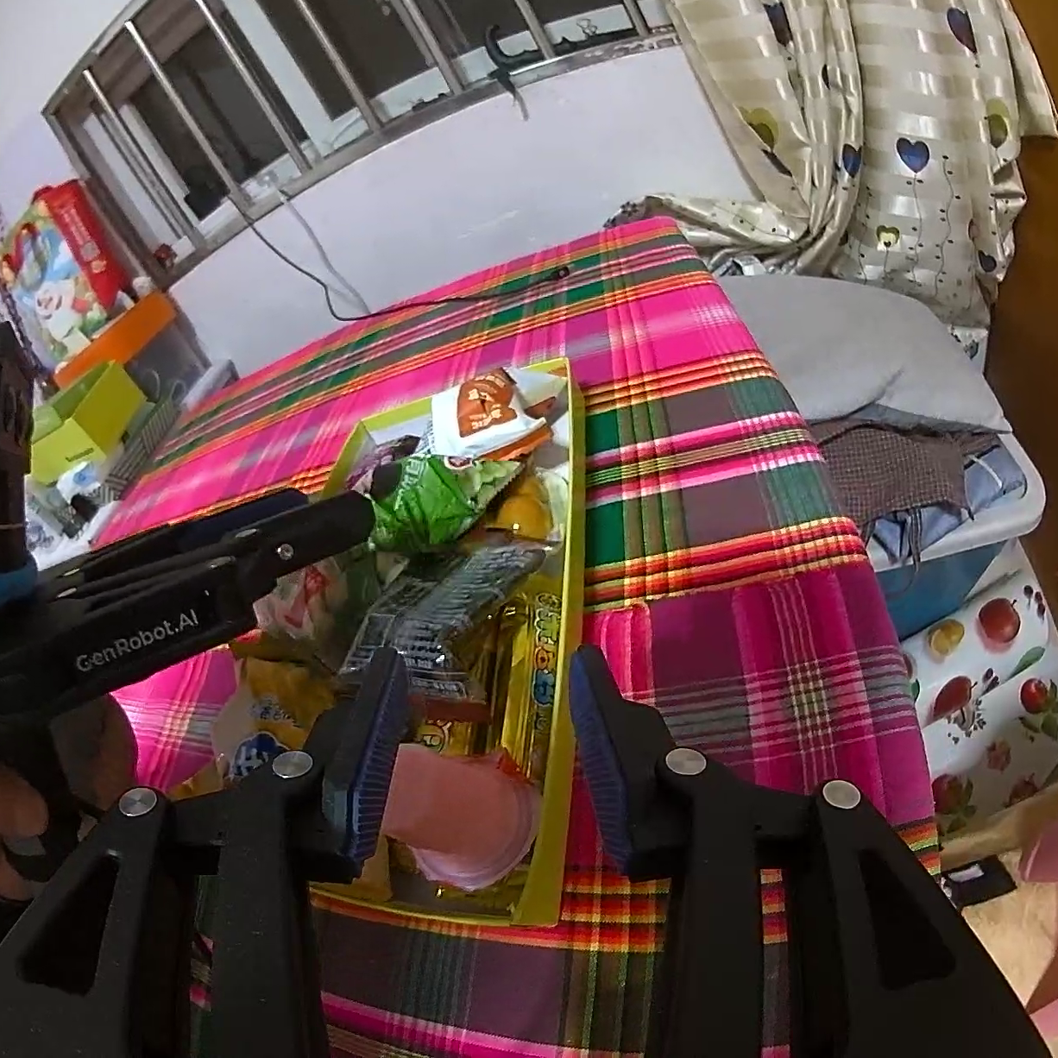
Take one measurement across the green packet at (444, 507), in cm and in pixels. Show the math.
Actual size ≈ 3.7 cm
Edges: (440, 547), (450, 458)
Size in the image = sqrt((450 - 440)^2 + (547 - 458)^2) = 90 px
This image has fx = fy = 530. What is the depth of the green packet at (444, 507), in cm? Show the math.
Depth = focal length * actual size / size in the image = 530 * 3.7 / 90 = 21.8 cm
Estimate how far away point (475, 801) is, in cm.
12.8
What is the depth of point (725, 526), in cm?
21.3
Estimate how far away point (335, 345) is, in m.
0.621
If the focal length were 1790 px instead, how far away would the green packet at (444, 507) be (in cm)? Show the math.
Depth = focal length * actual size / size in the image = 1790 * 3.7 / 90 = 73.6 cm
